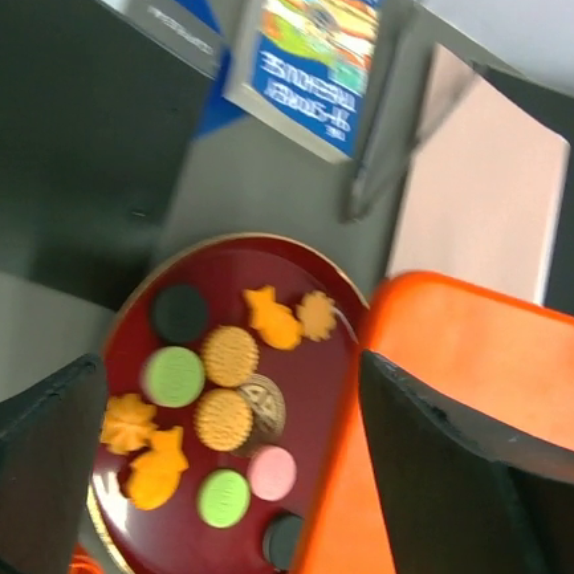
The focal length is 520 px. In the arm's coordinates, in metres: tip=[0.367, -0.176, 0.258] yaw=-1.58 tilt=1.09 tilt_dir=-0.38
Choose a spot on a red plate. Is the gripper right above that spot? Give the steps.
Red plate: pixel (198, 566)
Going straight down, the gripper lands at: (32, 358)
Gap right in the picture ≈ 0.131 m
Gap up in the picture ≈ -0.165 m
Picture right, in the arm's axes = (cos(yaw), sin(yaw)) = (cos(-1.58), sin(-1.58)) = (-0.009, -1.000)
Picture up, in the arm's axes = (-sin(yaw), cos(yaw)) = (1.000, -0.009)
Move = gap right × picture right + gap up × picture up = 0.131 × (-0.009, -1.000) + (-0.165) × (1.000, -0.009) = (-0.166, -0.130) m
Target = tip + move = (0.367, -0.176) + (-0.166, -0.130) = (0.201, -0.306) m
Distance to move = √((-0.166)² + (-0.130)²) = 0.211 m
Lined up (within 0.02 m)? 0.211 ≥ 0.02, so no
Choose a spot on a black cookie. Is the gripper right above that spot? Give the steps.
Black cookie: pixel (180, 308)
Going straight down, the gripper lands at: (32, 358)
Gap right in the picture ≈ 0.102 m
Gap up in the picture ≈ 0.036 m
Picture right, in the arm's axes = (cos(yaw), sin(yaw)) = (cos(-1.58), sin(-1.58)) = (-0.009, -1.000)
Picture up, in the arm's axes = (-sin(yaw), cos(yaw)) = (1.000, -0.009)
Move = gap right × picture right + gap up × picture up = 0.102 × (-0.009, -1.000) + 0.036 × (1.000, -0.009) = (0.035, -0.102) m
Target = tip + move = (0.367, -0.176) + (0.035, -0.102) = (0.402, -0.278) m
Distance to move = √(0.035² + (-0.102)²) = 0.108 m
Lined up (within 0.02 m)? 0.108 ≥ 0.02, so no
